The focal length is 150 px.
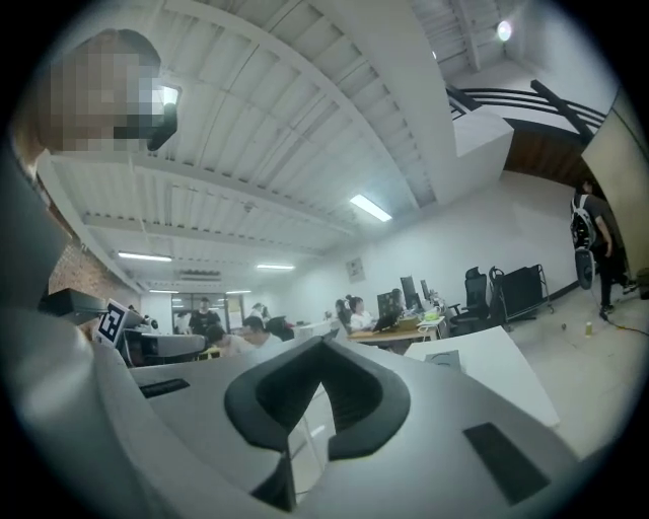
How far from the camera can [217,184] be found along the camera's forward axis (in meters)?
1.877

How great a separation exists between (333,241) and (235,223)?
312.8 centimetres

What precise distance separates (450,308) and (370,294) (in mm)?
2055

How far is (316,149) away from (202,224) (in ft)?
9.406

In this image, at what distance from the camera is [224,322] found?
5516 mm

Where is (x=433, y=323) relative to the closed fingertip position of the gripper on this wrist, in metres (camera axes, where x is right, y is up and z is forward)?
(1.180, -0.615, 1.218)

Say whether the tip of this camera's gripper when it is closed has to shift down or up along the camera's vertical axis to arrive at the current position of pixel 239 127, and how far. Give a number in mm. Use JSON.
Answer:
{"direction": "up", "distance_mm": 1668}

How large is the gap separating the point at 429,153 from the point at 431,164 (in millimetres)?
382

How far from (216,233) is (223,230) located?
229mm

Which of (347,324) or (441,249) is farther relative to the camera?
(441,249)

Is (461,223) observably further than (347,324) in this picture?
Yes

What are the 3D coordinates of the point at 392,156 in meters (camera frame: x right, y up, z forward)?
(1.230, 1.779, 2.196)

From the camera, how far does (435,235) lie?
10.689ft

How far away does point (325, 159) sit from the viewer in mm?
2128

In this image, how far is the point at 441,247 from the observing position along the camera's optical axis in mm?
3136

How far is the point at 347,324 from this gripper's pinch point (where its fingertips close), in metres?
2.659

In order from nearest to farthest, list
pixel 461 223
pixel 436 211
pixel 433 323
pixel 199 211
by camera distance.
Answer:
pixel 433 323
pixel 199 211
pixel 461 223
pixel 436 211

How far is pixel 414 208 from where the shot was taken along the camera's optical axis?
367.0cm

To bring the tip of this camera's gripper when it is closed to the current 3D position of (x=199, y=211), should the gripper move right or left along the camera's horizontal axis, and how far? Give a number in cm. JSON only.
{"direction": "left", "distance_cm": 241.2}

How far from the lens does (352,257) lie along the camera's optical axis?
467.4 centimetres

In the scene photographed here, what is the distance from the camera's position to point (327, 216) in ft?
11.637

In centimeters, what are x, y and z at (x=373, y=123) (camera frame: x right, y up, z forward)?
(71.3, 186.4, 161.2)

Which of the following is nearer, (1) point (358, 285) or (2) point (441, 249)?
(2) point (441, 249)

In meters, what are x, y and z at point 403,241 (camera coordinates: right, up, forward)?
(2.181, 0.489, 3.783)

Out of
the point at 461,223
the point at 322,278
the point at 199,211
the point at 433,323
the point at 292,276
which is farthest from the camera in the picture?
the point at 292,276

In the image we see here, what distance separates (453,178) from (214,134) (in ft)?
13.334

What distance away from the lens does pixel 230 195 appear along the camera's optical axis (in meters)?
2.167
